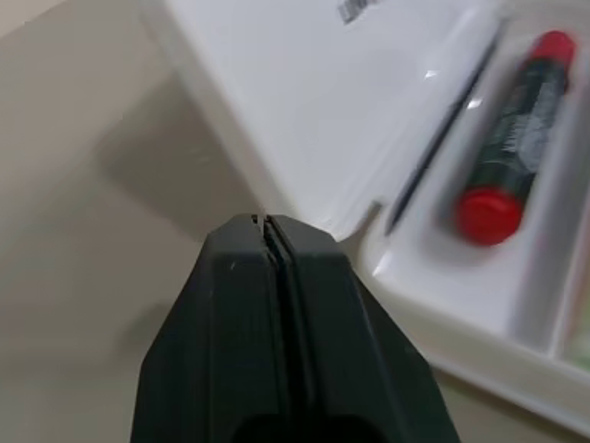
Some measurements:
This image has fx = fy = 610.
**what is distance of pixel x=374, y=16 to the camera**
0.197 m

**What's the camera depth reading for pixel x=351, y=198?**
0.177 m

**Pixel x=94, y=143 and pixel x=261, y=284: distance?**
0.146 m

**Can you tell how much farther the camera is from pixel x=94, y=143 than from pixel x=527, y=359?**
0.059 m

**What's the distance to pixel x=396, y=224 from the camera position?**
0.186 m

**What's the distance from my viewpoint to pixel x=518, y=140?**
0.200 m

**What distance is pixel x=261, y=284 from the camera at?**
0.073 m

